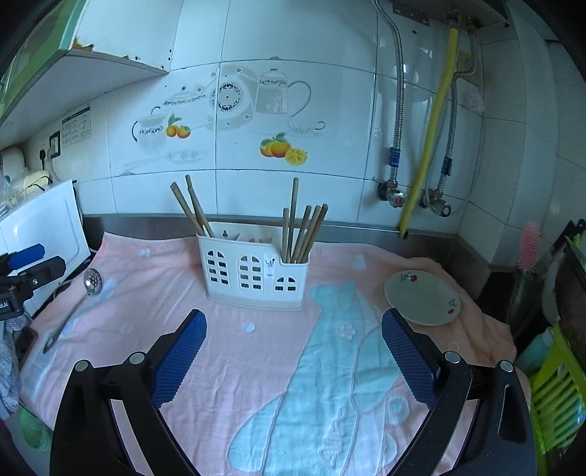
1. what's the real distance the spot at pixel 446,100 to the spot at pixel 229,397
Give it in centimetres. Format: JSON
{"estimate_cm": 72.8}
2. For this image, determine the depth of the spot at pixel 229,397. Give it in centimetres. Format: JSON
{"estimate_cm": 25.4}
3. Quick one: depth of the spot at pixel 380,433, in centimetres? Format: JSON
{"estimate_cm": 20.9}
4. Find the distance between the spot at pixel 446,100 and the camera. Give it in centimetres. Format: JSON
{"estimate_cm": 35.4}
